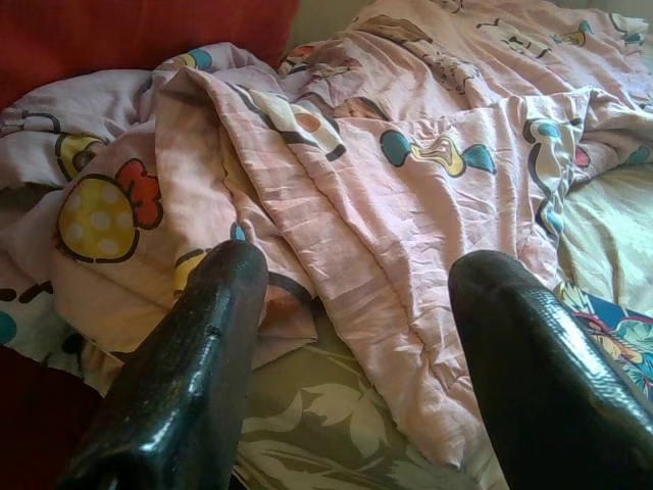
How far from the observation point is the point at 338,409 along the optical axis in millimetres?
342

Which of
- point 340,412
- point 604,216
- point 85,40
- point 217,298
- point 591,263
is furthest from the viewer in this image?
point 604,216

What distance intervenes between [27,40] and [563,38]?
1.155 metres

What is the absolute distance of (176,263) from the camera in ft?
0.923

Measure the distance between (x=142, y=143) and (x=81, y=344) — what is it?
0.655 feet

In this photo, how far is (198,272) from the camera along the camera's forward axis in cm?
8.7

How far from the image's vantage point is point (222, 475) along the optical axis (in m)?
0.070

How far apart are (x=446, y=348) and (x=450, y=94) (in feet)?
1.685

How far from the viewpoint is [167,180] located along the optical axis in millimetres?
305

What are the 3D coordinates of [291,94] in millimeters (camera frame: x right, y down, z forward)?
(-58, -239, 645)

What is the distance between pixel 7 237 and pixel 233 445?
1.173ft

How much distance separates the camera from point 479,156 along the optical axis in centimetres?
49.1

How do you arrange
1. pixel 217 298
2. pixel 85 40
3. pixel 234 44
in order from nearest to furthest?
pixel 217 298
pixel 85 40
pixel 234 44

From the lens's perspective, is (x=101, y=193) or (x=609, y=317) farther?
(x=609, y=317)

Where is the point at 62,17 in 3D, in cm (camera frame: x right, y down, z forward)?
(-22.8, -19.8, 35.3)

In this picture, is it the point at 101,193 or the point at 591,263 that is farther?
the point at 591,263

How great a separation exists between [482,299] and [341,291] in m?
0.249

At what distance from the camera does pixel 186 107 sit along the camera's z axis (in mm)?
346

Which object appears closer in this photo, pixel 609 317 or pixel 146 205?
pixel 146 205

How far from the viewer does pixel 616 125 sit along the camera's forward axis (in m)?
0.610

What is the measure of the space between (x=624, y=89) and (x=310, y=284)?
88.0cm

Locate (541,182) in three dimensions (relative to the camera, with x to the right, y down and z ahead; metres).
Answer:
(0.255, -0.078, 0.491)

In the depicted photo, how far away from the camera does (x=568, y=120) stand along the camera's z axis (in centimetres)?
55.0
